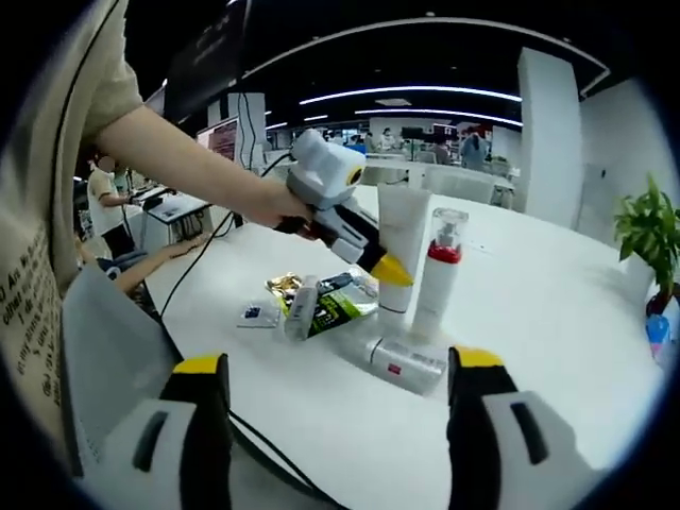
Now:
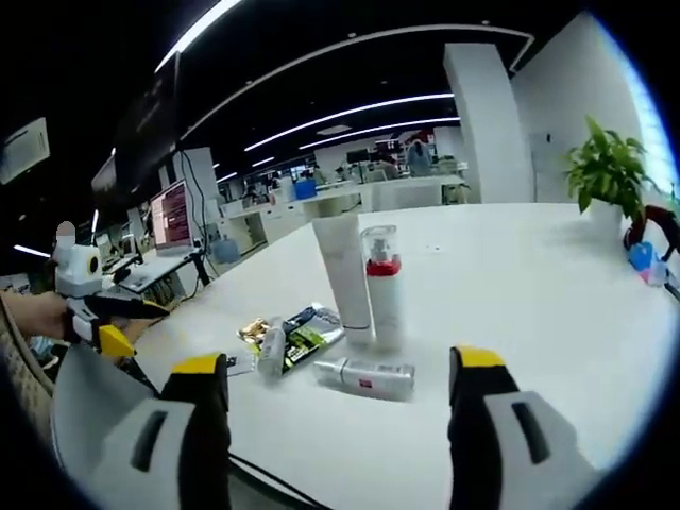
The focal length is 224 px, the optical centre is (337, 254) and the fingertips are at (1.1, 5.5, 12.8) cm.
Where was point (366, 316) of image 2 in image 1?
[406, 298]
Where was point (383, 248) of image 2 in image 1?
[450, 232]
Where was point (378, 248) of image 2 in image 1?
[445, 231]
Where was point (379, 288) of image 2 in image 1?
[434, 273]
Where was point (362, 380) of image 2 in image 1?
[392, 365]
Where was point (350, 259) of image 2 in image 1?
[411, 235]
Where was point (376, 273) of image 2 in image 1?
[436, 257]
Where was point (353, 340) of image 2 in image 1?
[384, 320]
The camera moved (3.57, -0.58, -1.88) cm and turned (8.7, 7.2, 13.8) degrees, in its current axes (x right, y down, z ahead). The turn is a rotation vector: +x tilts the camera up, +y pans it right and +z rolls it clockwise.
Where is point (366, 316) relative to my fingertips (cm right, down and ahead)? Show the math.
Same point in image 1: (406, 298)
Lens distortion: too large to triangulate
Estimated depth ≈ 29.0 cm
Right of the camera ≈ 3.8 cm
Down from the camera ≈ 8.2 cm
Offset = (right, down, depth) − fingertips = (3.8, 8.2, 29.0) − (1.1, 5.5, 12.8) = (2.7, 2.7, 16.2) cm
Is that point where the fingertips would close? no
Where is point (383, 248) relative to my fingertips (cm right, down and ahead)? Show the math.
Same point in image 1: (450, 232)
Lens distortion: too large to triangulate
Estimated depth ≈ 24.5 cm
Right of the camera = (x − centre x) × depth / focal length = (383 − 337) × 24.5 / 224 = 5.0 cm
Down from the camera = (y − centre y) × depth / focal length = (248 − 254) × 24.5 / 224 = -0.7 cm
Offset = (right, down, depth) − fingertips = (5.0, -0.7, 24.5) − (1.1, 5.5, 12.8) = (3.9, -6.2, 11.7) cm
Is that point where the fingertips would close? no
